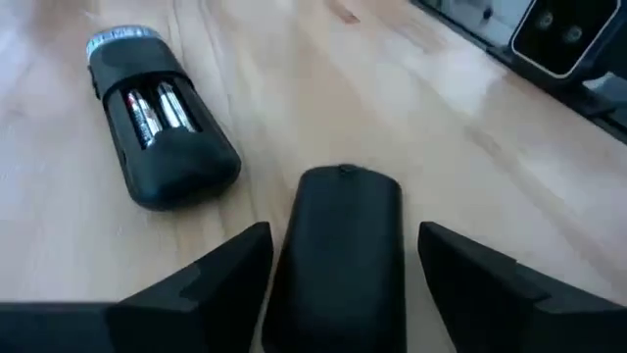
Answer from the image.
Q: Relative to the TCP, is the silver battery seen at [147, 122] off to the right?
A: no
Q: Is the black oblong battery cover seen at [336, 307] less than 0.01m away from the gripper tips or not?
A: no
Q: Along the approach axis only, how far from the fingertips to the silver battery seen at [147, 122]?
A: Around 3cm forward.
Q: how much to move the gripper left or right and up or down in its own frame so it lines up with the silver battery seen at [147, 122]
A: You'd move 8cm left and 3cm up.
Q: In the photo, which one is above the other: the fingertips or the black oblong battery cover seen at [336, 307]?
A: The fingertips appear above the black oblong battery cover seen at [336, 307] in the photo.
